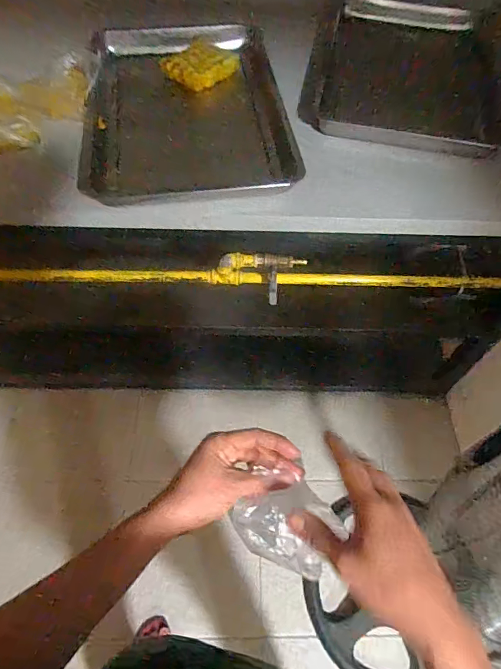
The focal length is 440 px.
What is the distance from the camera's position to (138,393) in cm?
143.0

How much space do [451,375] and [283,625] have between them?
846mm

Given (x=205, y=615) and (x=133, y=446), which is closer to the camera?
(x=205, y=615)

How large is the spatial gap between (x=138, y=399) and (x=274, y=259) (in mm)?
821

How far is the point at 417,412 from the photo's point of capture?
54.97 inches

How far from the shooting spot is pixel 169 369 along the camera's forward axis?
1.444 m

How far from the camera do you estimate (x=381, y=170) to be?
3.211ft

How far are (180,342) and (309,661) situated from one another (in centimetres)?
94.2

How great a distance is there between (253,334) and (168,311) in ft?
0.937

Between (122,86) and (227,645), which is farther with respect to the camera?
(227,645)

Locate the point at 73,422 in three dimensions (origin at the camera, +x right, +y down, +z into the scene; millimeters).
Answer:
(-569, 281, 1399)

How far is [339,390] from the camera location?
1458 millimetres

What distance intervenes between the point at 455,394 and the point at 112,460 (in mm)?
1074

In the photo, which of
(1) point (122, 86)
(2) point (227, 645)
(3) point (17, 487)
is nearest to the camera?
(1) point (122, 86)

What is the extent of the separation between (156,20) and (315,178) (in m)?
0.569

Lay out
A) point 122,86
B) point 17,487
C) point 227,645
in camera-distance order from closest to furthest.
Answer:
point 122,86 → point 227,645 → point 17,487

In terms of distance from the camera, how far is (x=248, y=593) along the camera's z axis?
118.8 cm

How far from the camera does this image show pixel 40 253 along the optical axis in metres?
0.933

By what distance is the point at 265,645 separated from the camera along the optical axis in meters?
1.140

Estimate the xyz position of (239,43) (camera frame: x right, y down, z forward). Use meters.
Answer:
(-0.026, -0.666, 1.000)

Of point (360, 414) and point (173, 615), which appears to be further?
point (360, 414)

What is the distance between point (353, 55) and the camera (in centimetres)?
97.0

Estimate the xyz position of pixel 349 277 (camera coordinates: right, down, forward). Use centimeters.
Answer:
(20.3, -11.7, 89.9)
